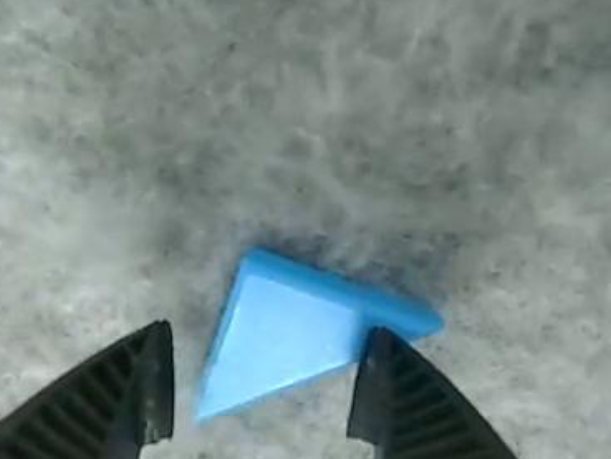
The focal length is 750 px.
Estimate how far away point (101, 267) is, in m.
0.135
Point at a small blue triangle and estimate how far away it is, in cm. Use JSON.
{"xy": [288, 323], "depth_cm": 11.8}
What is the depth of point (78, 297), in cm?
13.9
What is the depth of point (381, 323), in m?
0.117
